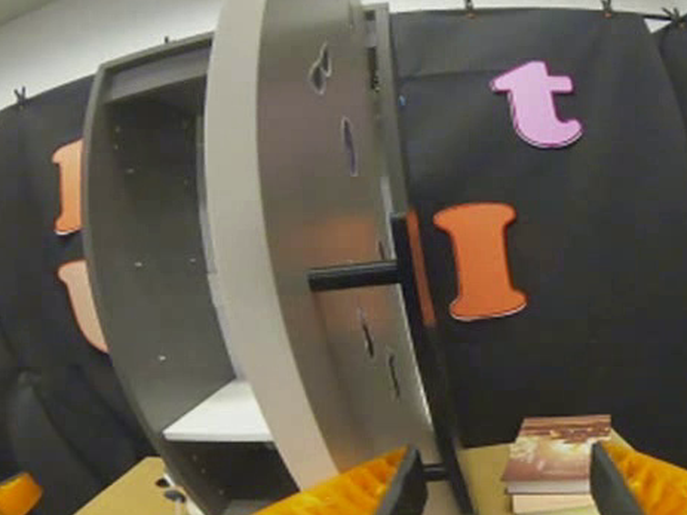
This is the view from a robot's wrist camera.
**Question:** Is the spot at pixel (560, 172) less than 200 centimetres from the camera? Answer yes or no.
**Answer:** Yes

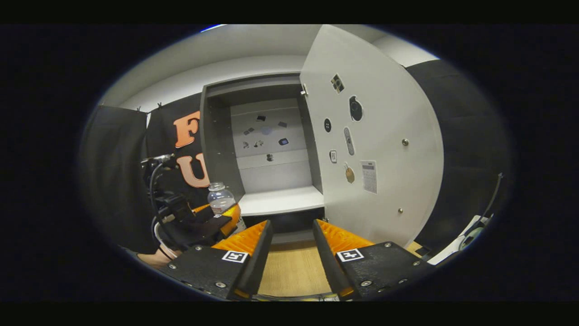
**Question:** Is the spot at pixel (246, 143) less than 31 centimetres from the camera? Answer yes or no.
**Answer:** No

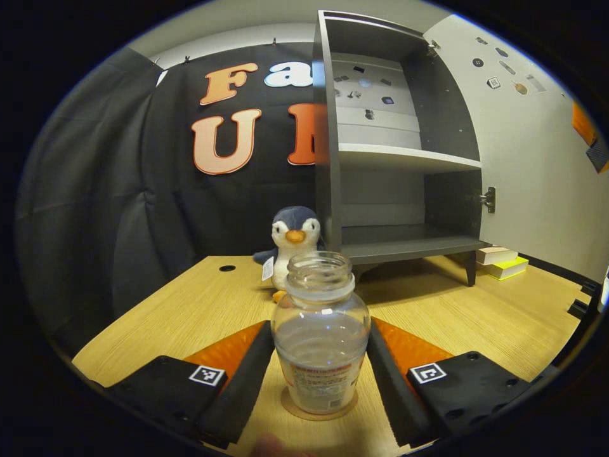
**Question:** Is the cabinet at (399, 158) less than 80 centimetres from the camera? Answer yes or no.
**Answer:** Yes

